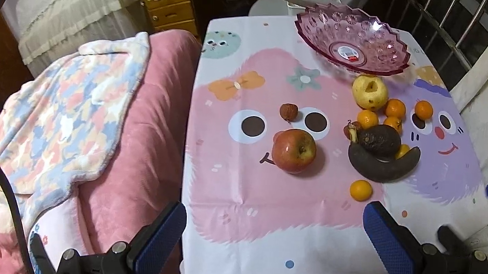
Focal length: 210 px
Prompt: The small orange @ 423,108: which way does the red apple @ 293,150 have to move to get there, right or left?
Response: Right

Prompt: Down or up in the picture: which way must the small orange @ 423,108 go to end up at the red apple @ 293,150?
Response: Down

Prompt: The direction from the avocado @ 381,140 to the yellow apple @ 369,91 in the image: down or up?
Response: Up

Prompt: If the robot picked up the avocado, which horizontal direction would it need to carry it to reach the red apple @ 293,150?
Response: Left

Prompt: which direction does the avocado need to be dragged to reach the dark brown wrinkled fruit @ 287,111, right or left?
Response: Left

Prompt: Across the image, toward the yellow apple @ 369,91, which way does the dark brown wrinkled fruit @ 287,111 need to go? Left or right?
Response: Right

Prompt: Based on the image, is the red apple @ 293,150 more than 0.032 m across? Answer yes or no.
Response: Yes

